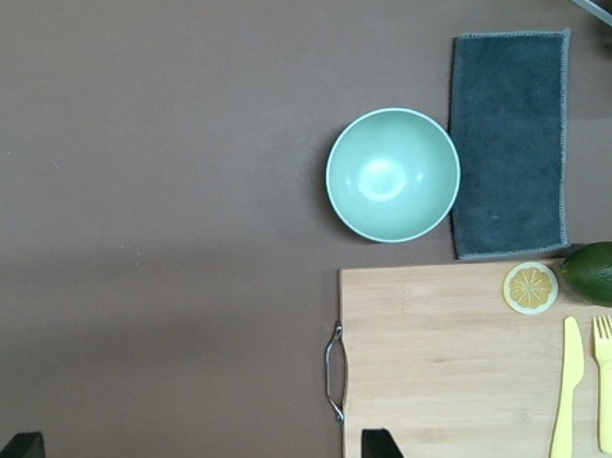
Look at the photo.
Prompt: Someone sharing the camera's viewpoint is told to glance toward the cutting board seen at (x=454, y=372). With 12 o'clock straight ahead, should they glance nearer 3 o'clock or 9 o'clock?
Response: 3 o'clock

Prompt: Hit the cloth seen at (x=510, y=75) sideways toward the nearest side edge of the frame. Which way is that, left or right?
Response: Right

